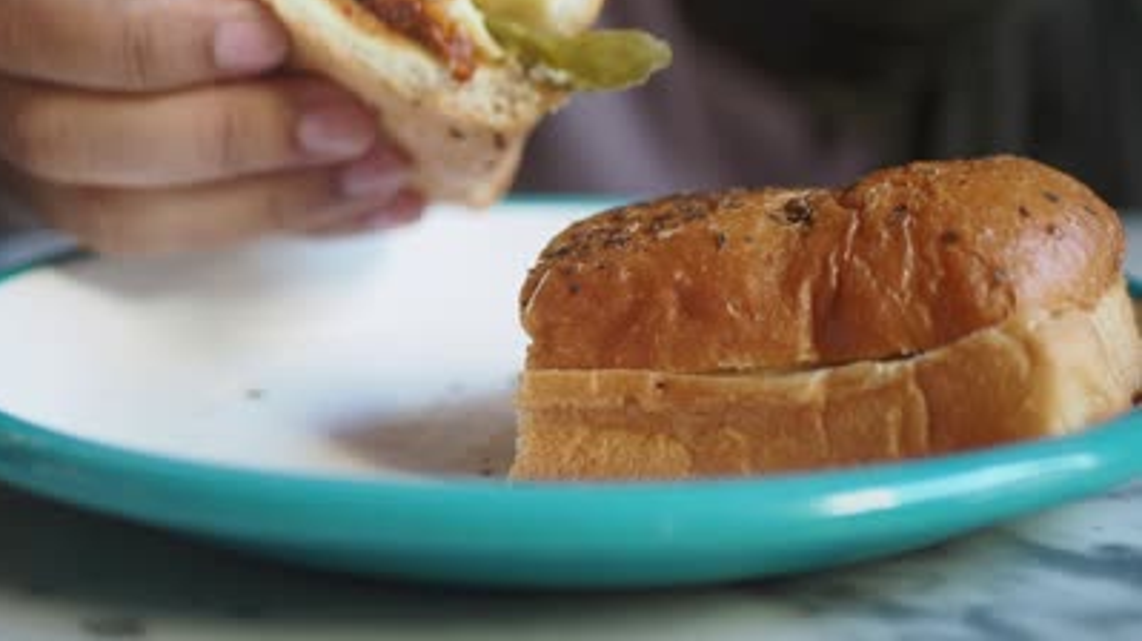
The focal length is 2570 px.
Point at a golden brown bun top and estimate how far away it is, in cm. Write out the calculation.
Pixel: (820, 267)
Endpoints: (522, 307), (1123, 233)
Size in pixels = sqrt((1123 - 522)^2 + (307 - 233)^2) = 606 px
Real size ≈ 9.7 cm
Depth = focal length * real size / size in pixels = 2570 * 9.7 / 606 = 41.1 cm
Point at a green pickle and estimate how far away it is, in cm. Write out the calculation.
Pixel: (585, 55)
Endpoints: (490, 32), (671, 64)
Size in pixels = sqrt((671 - 490)^2 + (64 - 32)^2) = 184 px
Real size ≈ 3.5 cm
Depth = focal length * real size / size in pixels = 2570 * 3.5 / 184 = 48.9 cm
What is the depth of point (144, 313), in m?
0.543
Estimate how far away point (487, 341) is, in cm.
53.0
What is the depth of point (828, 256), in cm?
41.1
